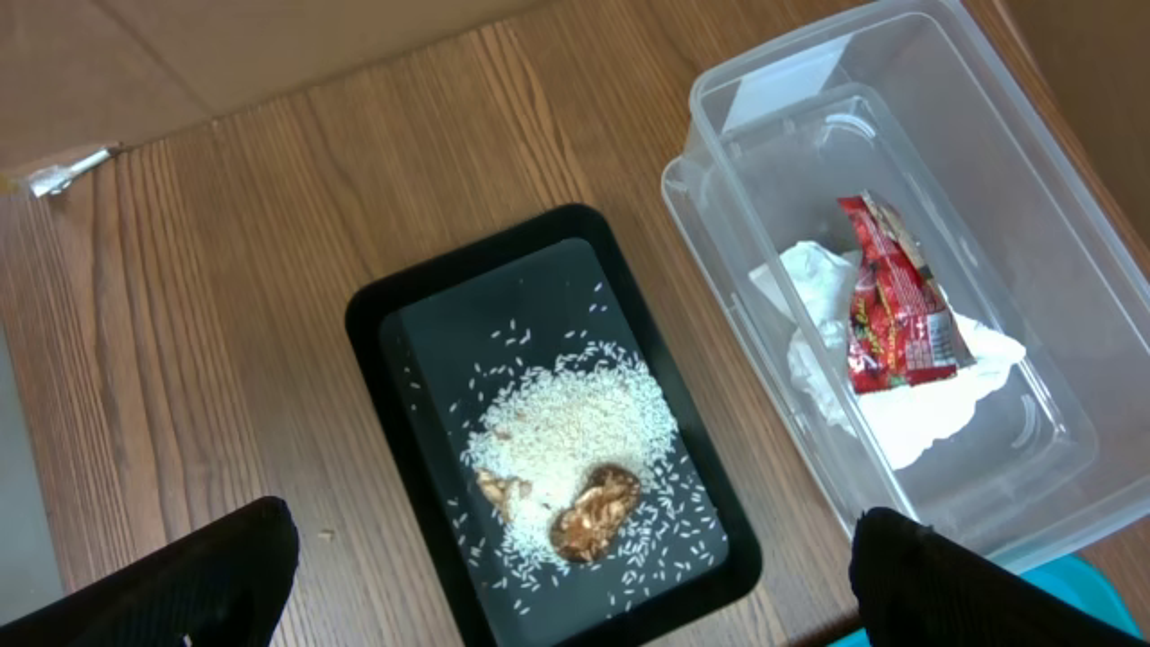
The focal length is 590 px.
1. To keep the brown food scrap at (588, 523) from colliding with the red wrapper at (908, 349), which sideways direction in the image should it not be moved, right or left?
Right.
2. If the arm picks up the brown food scrap at (588, 523) and sets it down on the red wrapper at (908, 349), is its sideways motion in the image leftward?
No.
